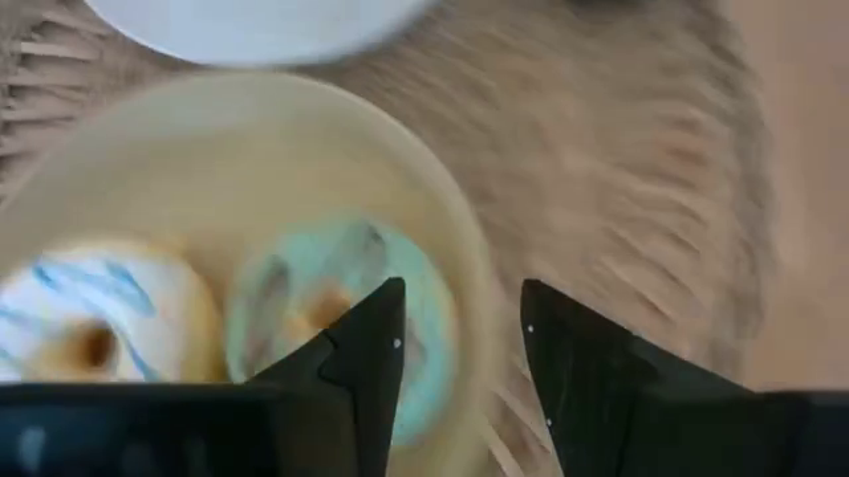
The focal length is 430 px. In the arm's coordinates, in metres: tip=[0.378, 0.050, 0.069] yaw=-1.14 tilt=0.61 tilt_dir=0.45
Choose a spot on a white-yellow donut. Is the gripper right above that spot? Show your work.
White-yellow donut: pixel (94, 325)
Going straight down, the gripper lands at: (456, 322)
Gap right in the picture ≈ -0.127 m
Gap up in the picture ≈ -0.002 m
Picture right, in the arm's axes = (cos(yaw), sin(yaw)) = (cos(-1.14), sin(-1.14)) = (0.418, -0.909)
Picture up, in the arm's axes = (-sin(yaw), cos(yaw)) = (0.909, 0.418)
Move = gap right × picture right + gap up × picture up = -0.127 × (0.418, -0.909) + (-0.002) × (0.909, 0.418) = (-0.055, 0.115) m
Goal = tip + move = (0.378, 0.050) + (-0.055, 0.115) = (0.323, 0.165) m
Distance to move = √((-0.055)² + 0.115²) = 0.127 m
Lined up (within 0.02 m)? 0.127 ≥ 0.02, so no
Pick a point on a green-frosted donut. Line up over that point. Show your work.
Green-frosted donut: pixel (312, 318)
Going straight down, the gripper lands at: (456, 322)
Gap right in the picture ≈ -0.051 m
Gap up in the picture ≈ 0.001 m
Picture right, in the arm's axes = (cos(yaw), sin(yaw)) = (cos(-1.14), sin(-1.14)) = (0.418, -0.909)
Picture up, in the arm's axes = (-sin(yaw), cos(yaw)) = (0.909, 0.418)
Move = gap right × picture right + gap up × picture up = -0.051 × (0.418, -0.909) + 0.001 × (0.909, 0.418) = (-0.020, 0.047) m
Goal = tip + move = (0.378, 0.050) + (-0.020, 0.047) = (0.358, 0.097) m
Distance to move = √((-0.020)² + 0.047²) = 0.051 m
Already lined up (within 0.02 m)? 0.051 ≥ 0.02, so no
